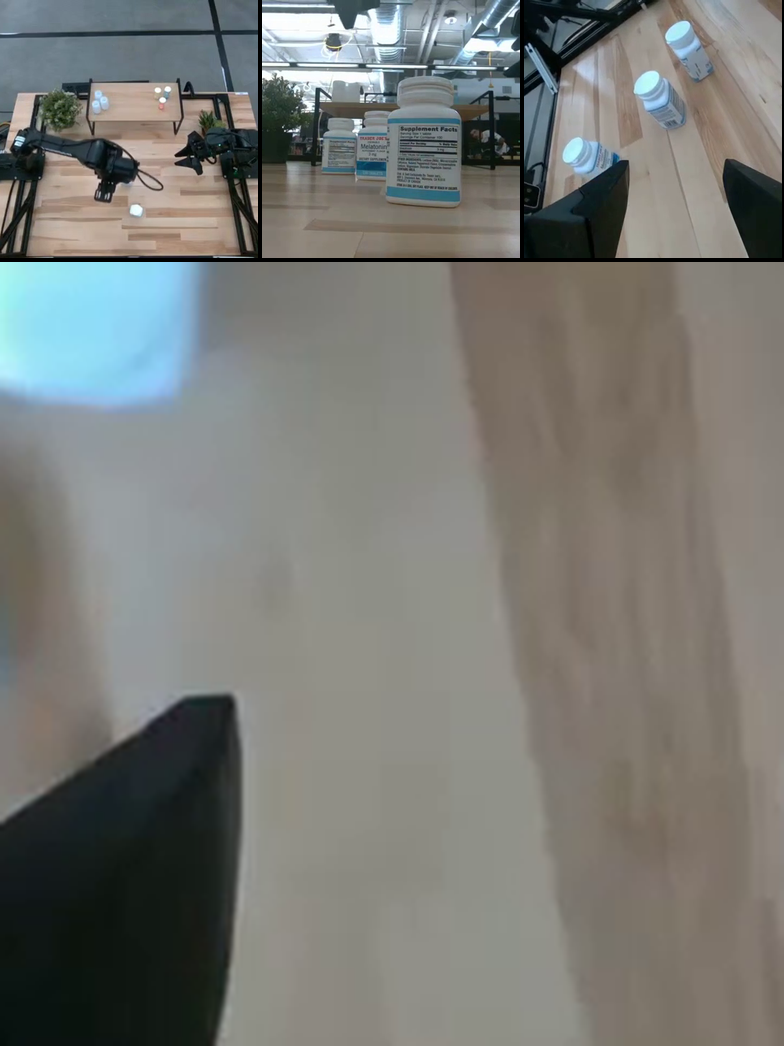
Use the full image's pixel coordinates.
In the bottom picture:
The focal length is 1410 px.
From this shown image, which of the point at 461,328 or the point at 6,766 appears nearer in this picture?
the point at 461,328

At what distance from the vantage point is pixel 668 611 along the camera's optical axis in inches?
11.61

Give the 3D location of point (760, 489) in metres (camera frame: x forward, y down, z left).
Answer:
(0.288, -0.034, -0.076)

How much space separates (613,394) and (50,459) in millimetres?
114

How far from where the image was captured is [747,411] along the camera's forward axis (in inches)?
11.13

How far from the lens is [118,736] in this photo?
297mm

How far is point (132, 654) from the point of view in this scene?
292 mm

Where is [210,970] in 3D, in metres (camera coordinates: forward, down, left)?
(0.094, 0.020, 0.012)

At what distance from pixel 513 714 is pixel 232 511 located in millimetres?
73

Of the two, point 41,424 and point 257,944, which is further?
point 257,944

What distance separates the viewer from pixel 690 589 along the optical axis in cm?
29.4

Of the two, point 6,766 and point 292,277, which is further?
point 6,766

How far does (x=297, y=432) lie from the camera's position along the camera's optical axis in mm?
279

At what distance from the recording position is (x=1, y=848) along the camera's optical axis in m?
0.079

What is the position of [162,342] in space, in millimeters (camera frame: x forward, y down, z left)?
(193, -44, 32)

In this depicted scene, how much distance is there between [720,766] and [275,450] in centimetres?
11.7

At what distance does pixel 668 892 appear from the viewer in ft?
1.034

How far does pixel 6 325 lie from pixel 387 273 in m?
0.101

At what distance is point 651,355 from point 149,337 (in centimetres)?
12.3

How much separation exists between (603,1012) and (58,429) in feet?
0.576

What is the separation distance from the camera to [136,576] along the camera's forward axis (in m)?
0.287
